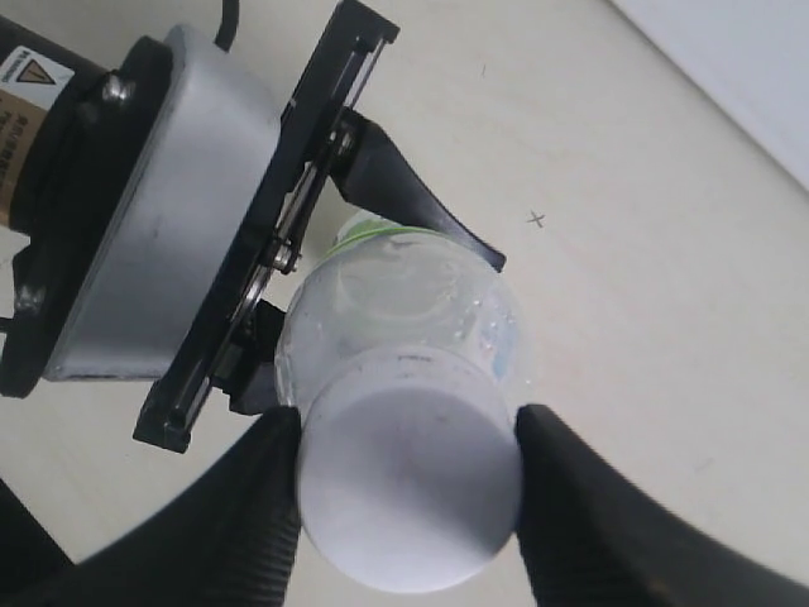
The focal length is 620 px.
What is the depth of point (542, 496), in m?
0.099
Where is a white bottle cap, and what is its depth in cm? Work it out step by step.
Pixel: (411, 464)
Edge pixels: (298, 469), (521, 469)
Apparent size = 521 - 298 = 223 px
Actual size ≈ 3.8 cm
Depth = focal length * actual size / apparent size = 620 * 3.8 / 223 = 10.6 cm
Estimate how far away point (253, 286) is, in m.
0.206
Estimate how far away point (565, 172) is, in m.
0.326
